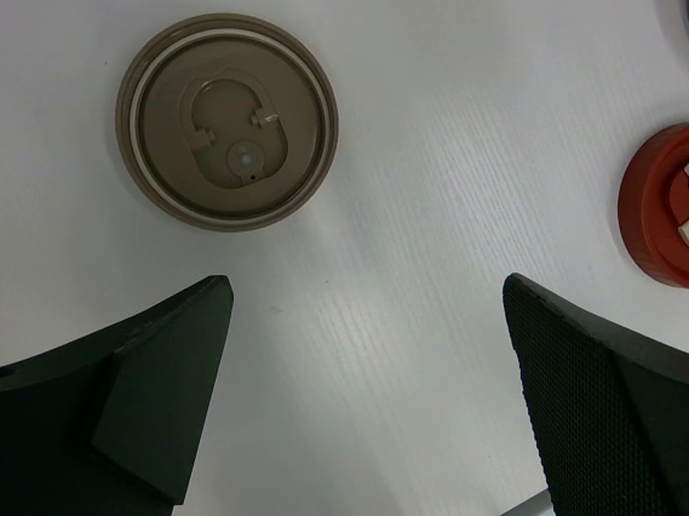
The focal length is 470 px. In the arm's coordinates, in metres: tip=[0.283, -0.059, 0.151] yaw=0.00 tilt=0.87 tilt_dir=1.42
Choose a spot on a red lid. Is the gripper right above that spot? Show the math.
Red lid: pixel (687, 205)
Where the gripper would land: (326, 255)
Gap right in the image ≈ 0.233 m
Gap up in the image ≈ 0.030 m
Image right, in the arm's axes = (cos(yaw), sin(yaw)) = (cos(0.00), sin(0.00)) = (1.000, 0.000)
Image up, in the arm's axes = (-sin(yaw), cos(yaw)) = (0.000, 1.000)
Move = gap right · image right + gap up · image up = 0.233 · (1.000, 0.000) + 0.030 · (0.000, 1.000) = (0.233, 0.030) m
Target = tip + move = (0.283, -0.059) + (0.233, 0.030) = (0.516, -0.029) m
Distance to move = √(0.233² + 0.030²) = 0.235 m
Lined up (within 0.02 m)? 0.235 ≥ 0.02, so no
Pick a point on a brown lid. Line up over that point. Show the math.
Brown lid: pixel (227, 121)
Where the gripper would land: (326, 255)
Gap right in the image ≈ -0.056 m
Gap up in the image ≈ 0.075 m
Image right, in the arm's axes = (cos(yaw), sin(yaw)) = (cos(0.00), sin(0.00)) = (1.000, 0.000)
Image up, in the arm's axes = (-sin(yaw), cos(yaw)) = (0.000, 1.000)
Move = gap right · image right + gap up · image up = -0.056 · (1.000, 0.000) + 0.075 · (0.000, 1.000) = (-0.056, 0.075) m
Target = tip + move = (0.283, -0.059) + (-0.056, 0.075) = (0.227, 0.016) m
Distance to move = √((-0.056)² + 0.075²) = 0.094 m
Lined up before moving (within 0.02 m)? 0.094 ≥ 0.02, so no
